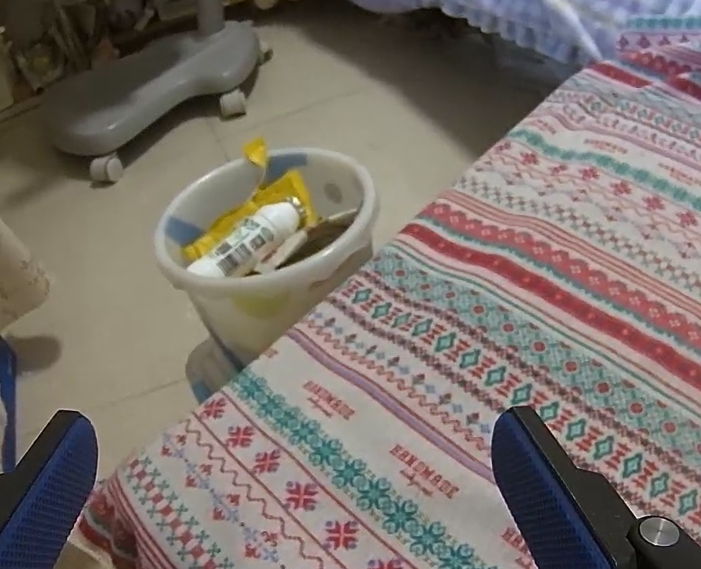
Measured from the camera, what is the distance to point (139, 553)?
259mm

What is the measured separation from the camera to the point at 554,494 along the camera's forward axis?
0.074 m

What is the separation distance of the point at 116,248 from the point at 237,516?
2.755ft

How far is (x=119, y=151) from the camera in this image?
1.248 m

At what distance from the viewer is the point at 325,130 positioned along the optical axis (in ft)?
3.835

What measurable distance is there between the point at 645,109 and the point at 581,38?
252 mm

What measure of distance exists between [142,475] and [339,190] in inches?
11.43

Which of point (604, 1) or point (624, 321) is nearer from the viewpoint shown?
point (624, 321)

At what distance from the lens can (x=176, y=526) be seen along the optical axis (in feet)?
0.838

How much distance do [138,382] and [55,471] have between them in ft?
2.386

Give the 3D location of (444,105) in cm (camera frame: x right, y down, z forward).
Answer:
(20.2, -37.4, 116.7)

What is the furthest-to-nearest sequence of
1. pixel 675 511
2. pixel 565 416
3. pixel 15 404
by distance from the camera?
pixel 15 404, pixel 565 416, pixel 675 511

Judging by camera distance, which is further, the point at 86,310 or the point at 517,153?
the point at 86,310

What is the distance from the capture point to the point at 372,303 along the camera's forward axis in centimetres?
33.0

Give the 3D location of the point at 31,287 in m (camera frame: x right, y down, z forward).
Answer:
(-0.451, 0.008, 0.731)

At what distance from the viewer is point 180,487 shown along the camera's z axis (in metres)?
0.268

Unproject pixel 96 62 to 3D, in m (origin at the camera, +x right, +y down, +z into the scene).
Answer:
(-0.798, -0.703, 1.606)

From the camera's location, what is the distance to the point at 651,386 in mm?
251

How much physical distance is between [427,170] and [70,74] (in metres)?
1.278

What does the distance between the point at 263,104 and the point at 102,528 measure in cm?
115.2

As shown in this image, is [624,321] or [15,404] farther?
[15,404]

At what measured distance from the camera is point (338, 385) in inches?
11.42

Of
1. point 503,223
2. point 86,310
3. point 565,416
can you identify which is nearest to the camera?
point 565,416
